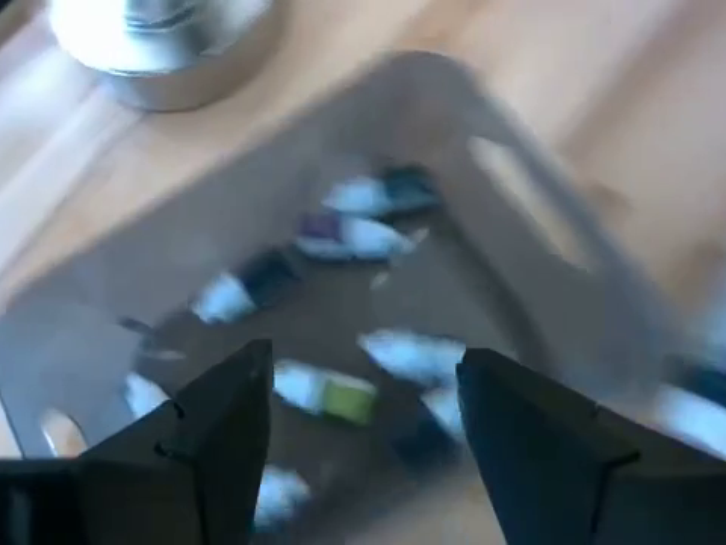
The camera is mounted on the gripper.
Who's farther from the camera here, pixel [251, 71] or pixel [359, 312]?
=> Pixel [251, 71]
How far does pixel [61, 400] lie from the point of view of this shot? Measure in centimetres.
=> ~21.9 centimeters
Pixel [335, 454] to pixel [359, 312], how far? Measure in centimetres.
=> ~6.5 centimeters
Please tell me the depth of pixel [170, 383] as seen from the camera. Measure in centimetres.
=> ~22.7 centimeters
So how far away from us is pixel [577, 241] in this picture? Measure in centimetres.
=> ~24.1 centimeters
Pixel [335, 454] is how far from the camera? Measure in centimetres.
=> ~21.5 centimeters
Pixel [602, 339] is how far from the camera? Measure in centimetres.
=> ~22.9 centimeters
